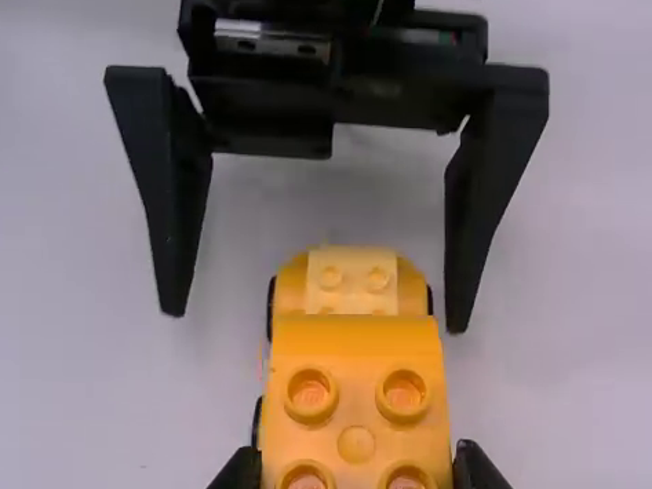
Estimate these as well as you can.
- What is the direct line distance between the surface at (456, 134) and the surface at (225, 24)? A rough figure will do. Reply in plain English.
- About 146 mm apart.
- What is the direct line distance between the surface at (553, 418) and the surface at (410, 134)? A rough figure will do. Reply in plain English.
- About 155 mm apart.
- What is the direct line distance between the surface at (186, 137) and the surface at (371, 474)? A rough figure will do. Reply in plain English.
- About 139 mm apart.
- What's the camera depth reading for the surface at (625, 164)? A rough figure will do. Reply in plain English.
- Close to 273 mm.
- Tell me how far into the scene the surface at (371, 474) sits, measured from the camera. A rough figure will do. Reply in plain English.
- 87 mm or so.
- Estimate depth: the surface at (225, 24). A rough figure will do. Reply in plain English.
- It's 178 mm away.
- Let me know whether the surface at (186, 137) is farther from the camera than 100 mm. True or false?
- true
